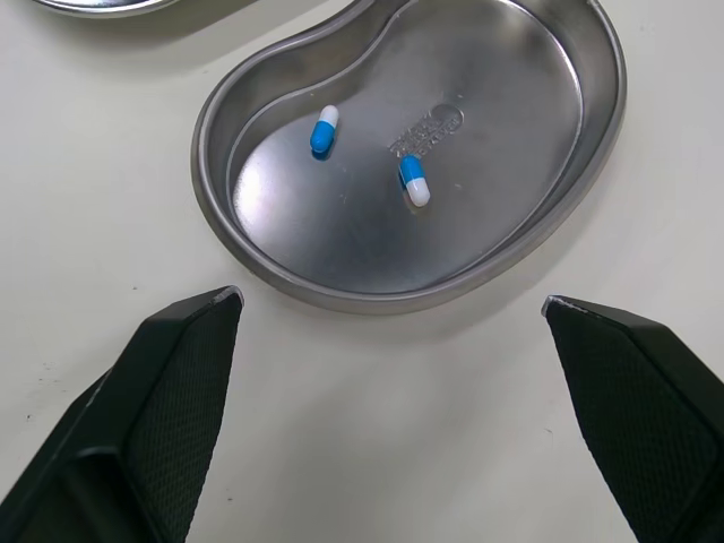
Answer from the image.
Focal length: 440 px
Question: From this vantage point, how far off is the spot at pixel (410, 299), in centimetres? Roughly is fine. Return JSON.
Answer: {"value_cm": 14}

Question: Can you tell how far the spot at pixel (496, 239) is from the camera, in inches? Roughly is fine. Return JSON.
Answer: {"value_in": 7}

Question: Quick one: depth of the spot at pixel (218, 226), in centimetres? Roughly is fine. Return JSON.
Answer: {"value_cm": 14}

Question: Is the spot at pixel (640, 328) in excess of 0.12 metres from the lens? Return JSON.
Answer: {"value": false}

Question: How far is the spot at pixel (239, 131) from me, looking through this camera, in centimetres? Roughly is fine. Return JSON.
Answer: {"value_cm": 17}

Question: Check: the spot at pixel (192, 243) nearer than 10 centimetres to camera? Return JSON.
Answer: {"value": false}

